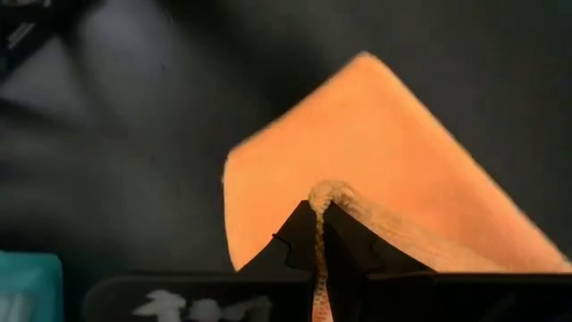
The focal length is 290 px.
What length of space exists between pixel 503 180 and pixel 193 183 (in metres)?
0.214

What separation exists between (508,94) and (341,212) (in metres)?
0.138

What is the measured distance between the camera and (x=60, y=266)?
0.289m

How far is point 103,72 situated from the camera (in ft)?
1.059

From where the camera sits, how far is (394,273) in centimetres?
5.5

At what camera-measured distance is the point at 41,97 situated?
370 millimetres

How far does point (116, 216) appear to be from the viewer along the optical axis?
275 mm

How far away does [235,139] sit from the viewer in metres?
0.232

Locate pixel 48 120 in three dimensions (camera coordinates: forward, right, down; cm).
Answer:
(35.4, -29.5, -5.2)

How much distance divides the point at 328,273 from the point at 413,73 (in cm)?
14.9

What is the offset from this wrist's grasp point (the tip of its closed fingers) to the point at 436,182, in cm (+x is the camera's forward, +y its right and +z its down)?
(5.5, 7.5, -0.7)

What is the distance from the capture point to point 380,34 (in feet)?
0.646

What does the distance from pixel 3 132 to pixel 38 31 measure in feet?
0.485

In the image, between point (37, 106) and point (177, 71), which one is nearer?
point (177, 71)

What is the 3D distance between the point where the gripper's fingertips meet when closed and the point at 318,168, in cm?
8.3

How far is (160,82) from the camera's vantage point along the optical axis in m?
0.281

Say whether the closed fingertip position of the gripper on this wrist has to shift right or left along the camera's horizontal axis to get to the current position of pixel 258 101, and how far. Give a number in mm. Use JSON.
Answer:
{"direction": "left", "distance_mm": 33}

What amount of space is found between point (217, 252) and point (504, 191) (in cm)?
19.0

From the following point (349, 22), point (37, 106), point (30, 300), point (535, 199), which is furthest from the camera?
point (37, 106)

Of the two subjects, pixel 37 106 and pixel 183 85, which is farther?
pixel 37 106

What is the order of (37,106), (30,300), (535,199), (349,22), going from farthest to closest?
(37,106) > (30,300) > (349,22) > (535,199)

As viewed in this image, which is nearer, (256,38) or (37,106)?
(256,38)

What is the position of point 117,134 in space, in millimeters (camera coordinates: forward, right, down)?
(295, -174, -28)

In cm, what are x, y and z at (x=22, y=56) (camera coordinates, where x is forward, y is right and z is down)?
(40.4, -37.2, -14.9)

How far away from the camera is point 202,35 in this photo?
10.52 inches

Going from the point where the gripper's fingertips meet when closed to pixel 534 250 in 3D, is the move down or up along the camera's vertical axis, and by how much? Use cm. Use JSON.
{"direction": "down", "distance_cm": 2.5}

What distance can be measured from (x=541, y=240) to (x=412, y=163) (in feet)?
0.232
